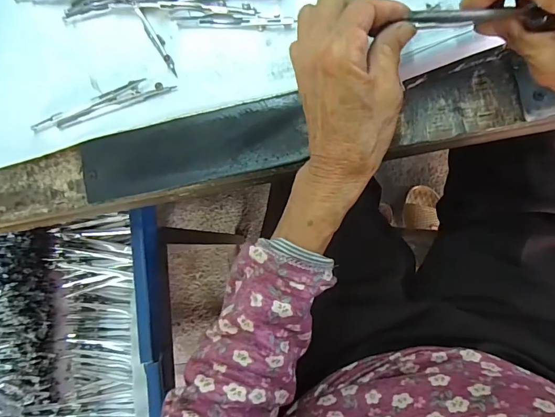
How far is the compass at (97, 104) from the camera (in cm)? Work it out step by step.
Edge pixels: (31, 128), (162, 83)
Physical size ~ 11.8 cm
Size in pixels = sqrt((162 - 31)**2 + (128 - 83)**2) = 139 px
Focal length ~ 390 px
Distance = focal length * physical size / size in pixels = 390 * 11.8 / 139 = 33.1 cm
